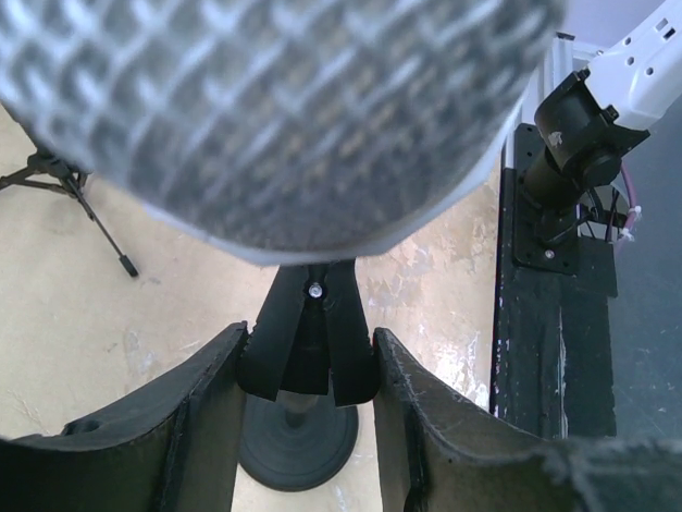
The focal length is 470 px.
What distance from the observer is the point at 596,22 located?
65.4 centimetres

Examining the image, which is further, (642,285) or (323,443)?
(642,285)

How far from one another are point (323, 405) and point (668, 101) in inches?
14.70

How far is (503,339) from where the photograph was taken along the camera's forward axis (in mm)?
455

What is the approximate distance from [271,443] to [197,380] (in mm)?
308

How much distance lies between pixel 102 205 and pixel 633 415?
553 millimetres

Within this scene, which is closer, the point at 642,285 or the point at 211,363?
the point at 211,363

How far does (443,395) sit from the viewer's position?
0.091 meters

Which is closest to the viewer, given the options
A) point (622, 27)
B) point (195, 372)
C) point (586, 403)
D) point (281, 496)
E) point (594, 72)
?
point (195, 372)

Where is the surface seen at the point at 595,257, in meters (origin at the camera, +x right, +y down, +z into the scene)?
(0.275, 0.002, 0.505)

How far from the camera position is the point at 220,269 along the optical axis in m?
0.458

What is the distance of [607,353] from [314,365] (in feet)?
1.407

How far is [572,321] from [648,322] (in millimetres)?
82

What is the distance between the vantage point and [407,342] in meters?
0.446

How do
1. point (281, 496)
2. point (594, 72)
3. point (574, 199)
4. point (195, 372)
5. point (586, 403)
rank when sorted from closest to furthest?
point (195, 372), point (281, 496), point (594, 72), point (586, 403), point (574, 199)

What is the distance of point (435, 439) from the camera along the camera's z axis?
2.58 inches

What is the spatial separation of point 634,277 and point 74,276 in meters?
0.570

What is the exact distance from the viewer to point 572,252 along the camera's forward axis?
0.500 metres

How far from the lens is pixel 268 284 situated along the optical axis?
0.457 metres

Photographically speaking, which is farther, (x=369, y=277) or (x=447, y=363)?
(x=369, y=277)

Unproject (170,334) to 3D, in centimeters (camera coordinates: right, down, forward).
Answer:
(-15.6, 7.2, 42.3)

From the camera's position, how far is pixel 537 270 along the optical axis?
0.491 meters

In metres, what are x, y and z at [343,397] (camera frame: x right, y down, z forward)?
(0.000, 0.037, 0.124)
